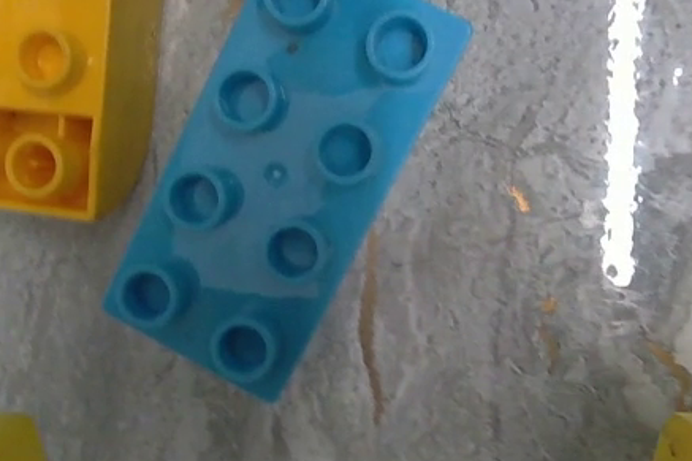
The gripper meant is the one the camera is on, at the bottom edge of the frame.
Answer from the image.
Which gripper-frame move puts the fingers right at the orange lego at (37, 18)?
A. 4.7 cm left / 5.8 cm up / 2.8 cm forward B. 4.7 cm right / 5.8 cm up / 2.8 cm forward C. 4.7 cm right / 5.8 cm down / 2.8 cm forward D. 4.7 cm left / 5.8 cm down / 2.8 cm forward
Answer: A.
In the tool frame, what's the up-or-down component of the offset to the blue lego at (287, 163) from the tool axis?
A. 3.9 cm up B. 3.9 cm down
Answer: A.
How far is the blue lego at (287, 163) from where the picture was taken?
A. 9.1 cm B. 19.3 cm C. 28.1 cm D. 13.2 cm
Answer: A.
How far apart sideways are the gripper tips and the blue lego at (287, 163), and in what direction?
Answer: 0.9 cm left
